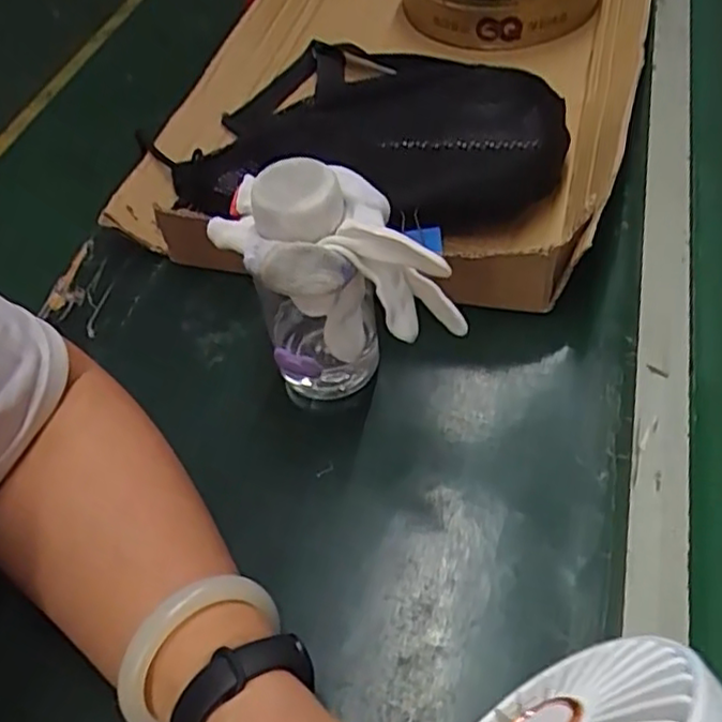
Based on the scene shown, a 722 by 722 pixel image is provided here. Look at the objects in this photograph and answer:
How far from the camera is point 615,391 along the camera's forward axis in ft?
1.38

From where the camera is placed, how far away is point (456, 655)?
341mm

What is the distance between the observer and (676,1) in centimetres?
64.2

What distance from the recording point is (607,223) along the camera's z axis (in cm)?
51.9

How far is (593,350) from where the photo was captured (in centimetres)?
44.2

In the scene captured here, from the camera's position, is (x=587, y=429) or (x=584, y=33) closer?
(x=587, y=429)

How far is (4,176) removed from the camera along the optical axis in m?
1.63

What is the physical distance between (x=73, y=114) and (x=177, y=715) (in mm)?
1641

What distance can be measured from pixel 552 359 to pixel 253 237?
21.3 cm

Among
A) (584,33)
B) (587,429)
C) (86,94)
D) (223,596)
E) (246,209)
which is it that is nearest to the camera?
(223,596)

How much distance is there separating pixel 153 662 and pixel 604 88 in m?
0.54

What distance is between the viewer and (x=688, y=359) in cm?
43.8

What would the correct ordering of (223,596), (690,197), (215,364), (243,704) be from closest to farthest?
(243,704) < (223,596) < (215,364) < (690,197)

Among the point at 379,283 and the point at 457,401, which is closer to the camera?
the point at 379,283

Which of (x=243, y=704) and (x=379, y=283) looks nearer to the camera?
(x=243, y=704)

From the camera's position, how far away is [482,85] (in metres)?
0.50

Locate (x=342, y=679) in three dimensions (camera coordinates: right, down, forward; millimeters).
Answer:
(-9, 154, 339)

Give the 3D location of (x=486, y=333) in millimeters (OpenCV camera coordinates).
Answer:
(83, -18, 464)

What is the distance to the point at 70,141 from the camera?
1.61 m

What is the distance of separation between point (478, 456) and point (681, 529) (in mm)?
112

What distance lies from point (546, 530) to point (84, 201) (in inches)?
58.80

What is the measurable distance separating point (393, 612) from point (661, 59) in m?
0.54

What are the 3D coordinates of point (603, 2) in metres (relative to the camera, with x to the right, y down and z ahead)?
(0.235, -0.347, 0.679)
